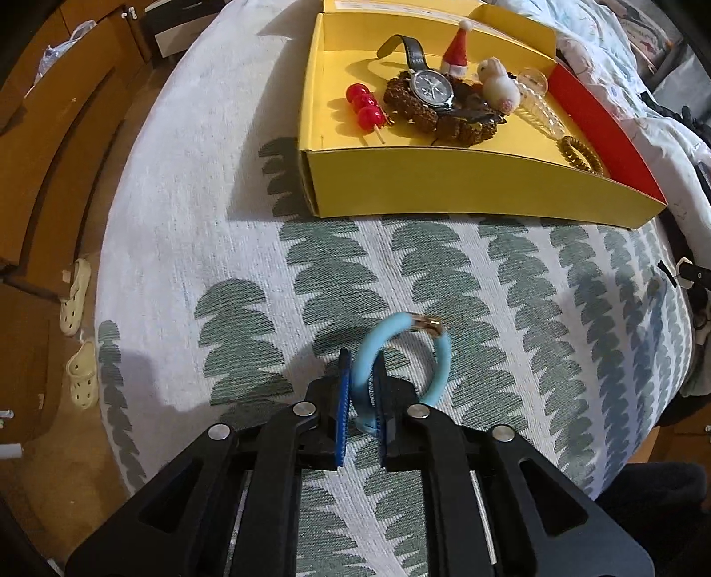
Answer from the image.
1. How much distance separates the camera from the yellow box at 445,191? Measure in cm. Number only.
13.9
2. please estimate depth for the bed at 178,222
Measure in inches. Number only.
6.0
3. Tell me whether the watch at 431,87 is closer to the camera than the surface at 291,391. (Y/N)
N
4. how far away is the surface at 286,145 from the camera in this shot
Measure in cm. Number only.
16.9
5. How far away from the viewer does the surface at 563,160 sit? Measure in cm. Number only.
18.2
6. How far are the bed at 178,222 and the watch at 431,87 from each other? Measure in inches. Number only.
8.6
